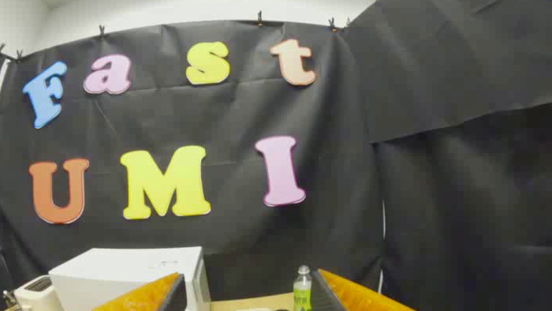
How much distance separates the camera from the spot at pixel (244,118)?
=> It's 1.015 metres away.
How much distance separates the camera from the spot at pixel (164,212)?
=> It's 0.872 metres away.
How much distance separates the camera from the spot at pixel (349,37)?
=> It's 1.165 metres away.
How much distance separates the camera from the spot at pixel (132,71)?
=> It's 0.937 metres away.
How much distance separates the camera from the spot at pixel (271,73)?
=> It's 1.082 metres away.
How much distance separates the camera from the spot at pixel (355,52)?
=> It's 1.139 metres away.
